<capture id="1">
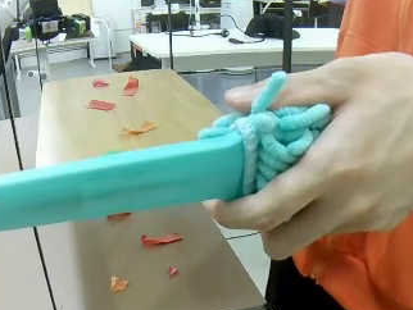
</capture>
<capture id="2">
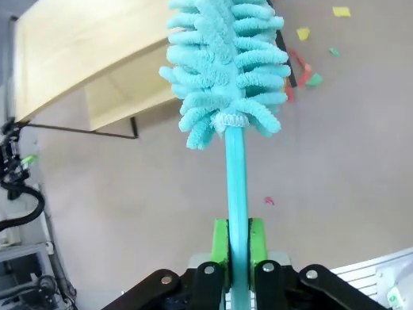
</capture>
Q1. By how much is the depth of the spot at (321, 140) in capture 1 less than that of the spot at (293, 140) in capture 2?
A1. 35.7 cm

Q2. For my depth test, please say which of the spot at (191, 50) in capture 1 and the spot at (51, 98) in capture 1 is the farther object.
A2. The spot at (191, 50) in capture 1

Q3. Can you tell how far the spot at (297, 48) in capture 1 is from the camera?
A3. Approximately 192.1 cm

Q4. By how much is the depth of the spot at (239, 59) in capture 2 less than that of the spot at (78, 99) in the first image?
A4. 44.8 cm

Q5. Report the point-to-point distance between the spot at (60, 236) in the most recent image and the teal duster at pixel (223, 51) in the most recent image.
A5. Approximately 88.6 cm

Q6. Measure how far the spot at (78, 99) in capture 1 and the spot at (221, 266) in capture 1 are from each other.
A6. Approximately 27.7 cm

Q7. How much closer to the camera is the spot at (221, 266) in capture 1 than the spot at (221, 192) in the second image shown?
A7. 11.2 cm

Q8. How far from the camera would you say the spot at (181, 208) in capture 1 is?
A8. Approximately 64.3 cm

